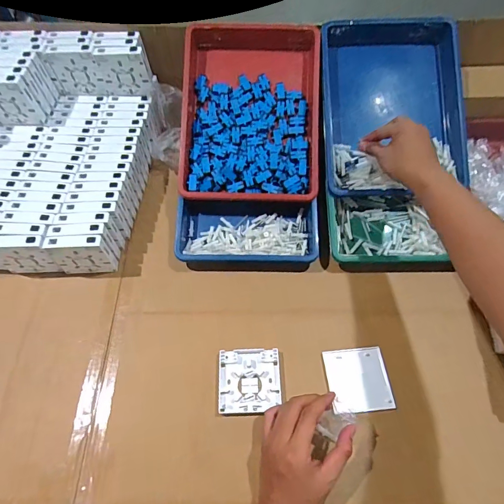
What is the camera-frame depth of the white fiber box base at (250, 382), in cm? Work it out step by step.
Edge pixels: (250, 348), (250, 415)
Actual span across the line of sight ~ 9.5 cm
Span in the image = 415 - 348 = 67 px
Focal length ~ 360 px
Distance = focal length * actual span / span in the image = 360 * 9.5 / 67 = 51.0 cm
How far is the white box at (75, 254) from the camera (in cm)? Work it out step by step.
Edge pixels: (53, 260), (119, 257)
Actual span across the line of sight ~ 10.7 cm
Span in the image = sqrt((119 - 53)**2 + (260 - 257)**2) = 66 px
Distance = focal length * actual span / span in the image = 360 * 10.7 / 66 = 58.4 cm
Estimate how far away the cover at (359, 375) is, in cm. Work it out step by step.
Edge pixels: (327, 384), (388, 377)
Actual span across the line of sight ~ 8.8 cm
Span in the image = sqrt((388 - 327)**2 + (384 - 377)**2) = 61 px
Distance = focal length * actual span / span in the image = 360 * 8.8 / 61 = 51.9 cm
